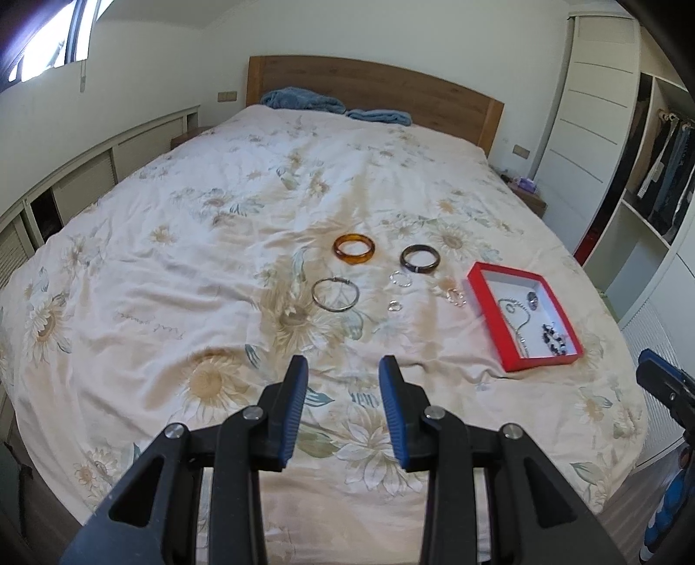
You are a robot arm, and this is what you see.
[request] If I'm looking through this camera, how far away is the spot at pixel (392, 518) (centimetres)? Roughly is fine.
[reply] about 18 centimetres
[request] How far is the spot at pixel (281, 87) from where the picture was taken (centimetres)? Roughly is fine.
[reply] about 144 centimetres
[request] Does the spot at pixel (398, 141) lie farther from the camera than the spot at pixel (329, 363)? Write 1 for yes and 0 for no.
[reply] 1
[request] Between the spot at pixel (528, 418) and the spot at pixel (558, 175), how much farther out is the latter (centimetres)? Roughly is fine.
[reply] about 111 centimetres
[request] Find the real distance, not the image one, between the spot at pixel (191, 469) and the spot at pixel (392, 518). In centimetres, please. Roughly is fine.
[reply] about 22 centimetres
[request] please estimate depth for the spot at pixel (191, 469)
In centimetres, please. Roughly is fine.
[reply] about 6 centimetres
